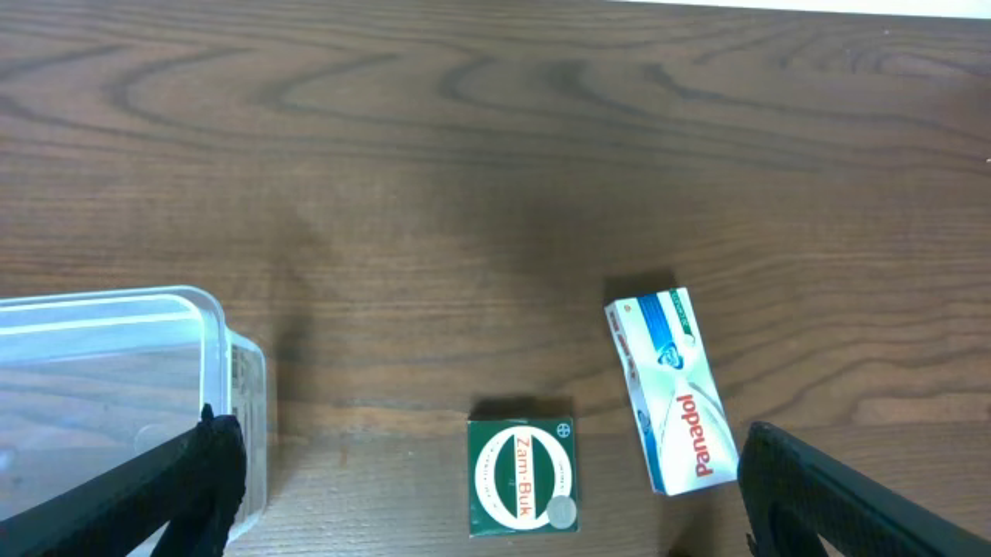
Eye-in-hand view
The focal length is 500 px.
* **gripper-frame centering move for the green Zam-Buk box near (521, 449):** 1.6 cm right / 14.0 cm down
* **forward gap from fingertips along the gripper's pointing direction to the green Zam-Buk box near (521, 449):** 15.1 cm
